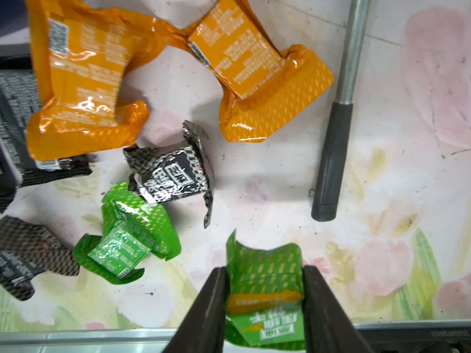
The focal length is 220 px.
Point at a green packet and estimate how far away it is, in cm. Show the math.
Position in the image: (264, 307)
Edge pixels: (230, 290), (304, 291)
Size in pixels = √((304 - 230)² + (291 - 290)²) = 74 px
True size ≈ 2.9 cm
Distance from the camera = focal length × true size / size in pixels = 220 × 2.9 / 74 = 8.6 cm
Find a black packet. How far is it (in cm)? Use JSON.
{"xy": [173, 174], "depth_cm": 14.2}
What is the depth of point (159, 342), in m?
0.232
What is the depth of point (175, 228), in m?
0.181
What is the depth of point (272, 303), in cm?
8.5
